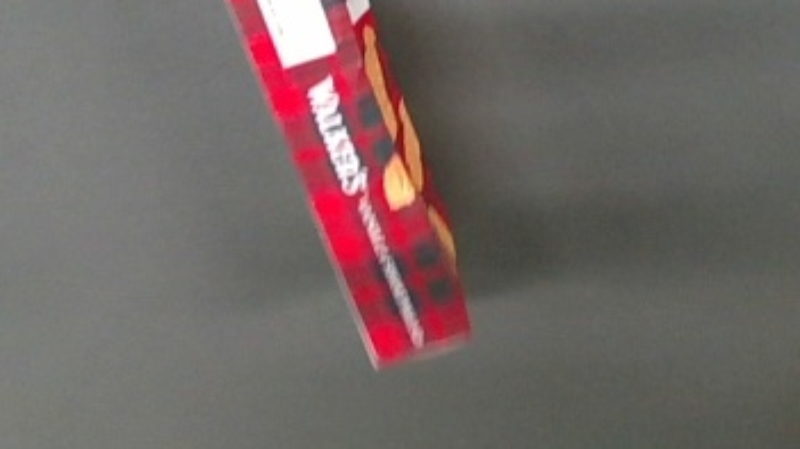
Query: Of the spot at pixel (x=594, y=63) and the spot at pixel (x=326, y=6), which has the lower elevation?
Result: It's the spot at pixel (x=594, y=63).
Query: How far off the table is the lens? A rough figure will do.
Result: It's 16in up.
